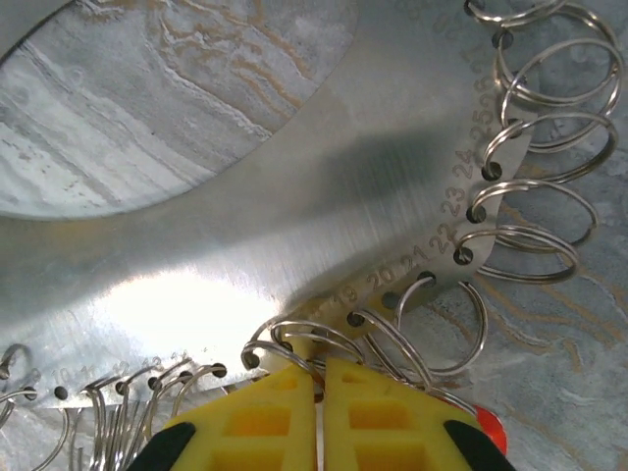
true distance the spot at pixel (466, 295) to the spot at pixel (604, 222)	3 cm
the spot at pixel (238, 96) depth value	9 cm
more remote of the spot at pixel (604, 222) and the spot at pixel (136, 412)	The spot at pixel (136, 412)
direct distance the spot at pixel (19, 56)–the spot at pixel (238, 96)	6 cm
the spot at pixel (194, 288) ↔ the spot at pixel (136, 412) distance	4 cm
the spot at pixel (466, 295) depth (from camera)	9 cm
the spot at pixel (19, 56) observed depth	10 cm
